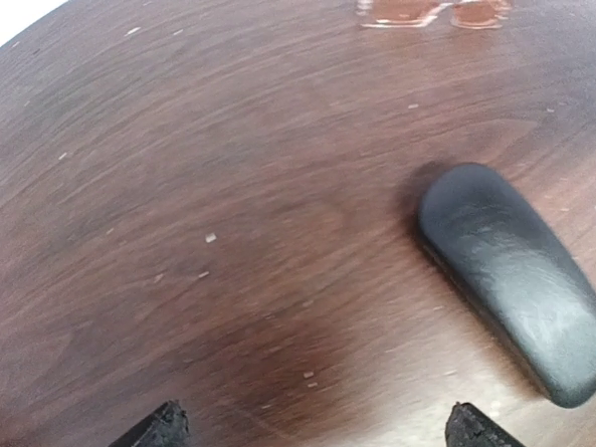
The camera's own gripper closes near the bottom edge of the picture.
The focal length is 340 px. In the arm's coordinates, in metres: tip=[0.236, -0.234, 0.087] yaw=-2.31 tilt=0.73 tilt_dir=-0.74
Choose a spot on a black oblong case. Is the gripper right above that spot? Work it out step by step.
Black oblong case: pixel (482, 233)
Going straight down, the gripper lands at: (316, 396)
Offset right in the image ≈ 0.084 m
Offset up in the image ≈ 0.080 m
Image right, in the arm's axes = (cos(yaw), sin(yaw)) = (cos(-2.31), sin(-2.31)) = (-0.674, -0.739)
Image up, in the arm's axes = (-sin(yaw), cos(yaw)) = (0.739, -0.674)
Move = offset right · image right + offset up · image up = 0.084 · (-0.674, -0.739) + 0.080 · (0.739, -0.674) = (0.003, -0.116) m
Goal = tip + move = (0.236, -0.234) + (0.003, -0.116) = (0.239, -0.350) m
Length of the move = √(0.003² + (-0.116)²) = 0.116 m
Lined up (within 0.02 m)? 0.116 ≥ 0.02, so no
